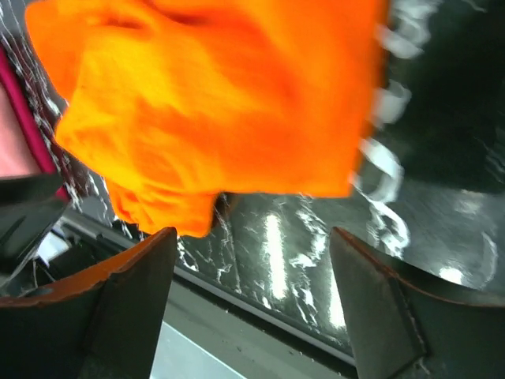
How far forward is the orange cloth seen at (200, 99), measured from the fingertips along where the gripper points? Roughly is fine.
Answer:
Approx. 0.06 m
gripper to the orange cloth: go left or go right?
Answer:
Left
